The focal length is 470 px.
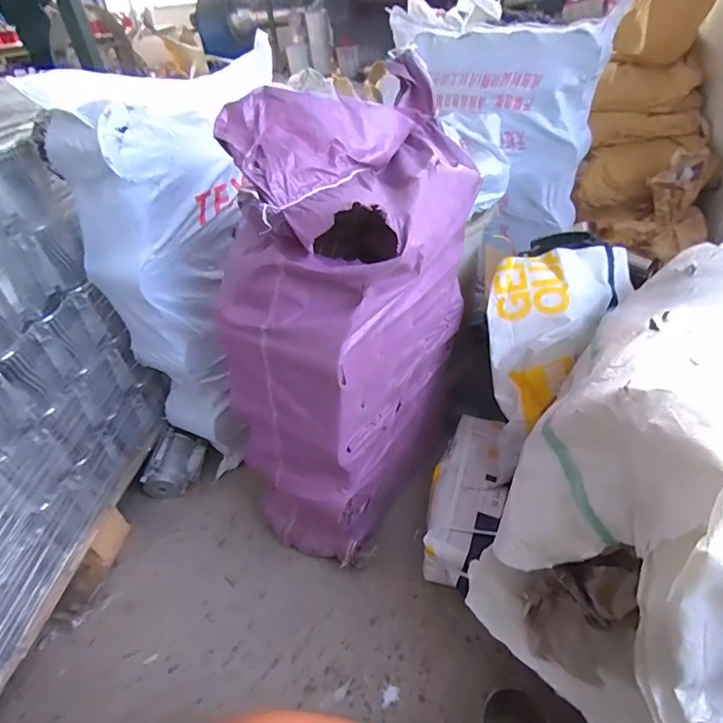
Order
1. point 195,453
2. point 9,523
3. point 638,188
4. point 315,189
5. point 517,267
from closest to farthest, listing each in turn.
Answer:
point 315,189 < point 9,523 < point 517,267 < point 195,453 < point 638,188

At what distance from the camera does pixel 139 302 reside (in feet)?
2.84

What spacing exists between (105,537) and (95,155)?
809mm

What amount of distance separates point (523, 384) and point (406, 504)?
400 mm

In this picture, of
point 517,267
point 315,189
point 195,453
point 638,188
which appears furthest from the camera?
point 638,188

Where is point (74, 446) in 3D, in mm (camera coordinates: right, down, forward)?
(-552, 162, 894)

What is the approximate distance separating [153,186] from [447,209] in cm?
49.4

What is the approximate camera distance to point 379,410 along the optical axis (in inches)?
33.15

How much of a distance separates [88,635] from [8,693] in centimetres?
14.5

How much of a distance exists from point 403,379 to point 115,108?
2.102ft

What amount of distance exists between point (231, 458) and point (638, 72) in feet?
5.97

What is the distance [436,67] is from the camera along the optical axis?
1.23 metres

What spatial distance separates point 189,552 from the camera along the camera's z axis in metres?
1.06

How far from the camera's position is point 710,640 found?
0.47m

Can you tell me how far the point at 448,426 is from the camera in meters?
1.25

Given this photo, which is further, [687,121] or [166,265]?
[687,121]

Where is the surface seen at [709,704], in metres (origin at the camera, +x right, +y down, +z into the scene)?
(0.375, 0.369, 0.501)

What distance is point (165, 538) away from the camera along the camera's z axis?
1.09 m

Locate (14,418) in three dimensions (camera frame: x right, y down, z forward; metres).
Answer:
(-0.583, 0.095, 0.783)

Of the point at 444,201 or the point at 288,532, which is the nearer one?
the point at 444,201

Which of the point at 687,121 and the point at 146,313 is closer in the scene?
the point at 146,313

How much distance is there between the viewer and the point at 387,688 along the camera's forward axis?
82.4cm

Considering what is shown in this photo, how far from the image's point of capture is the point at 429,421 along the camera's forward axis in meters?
1.13
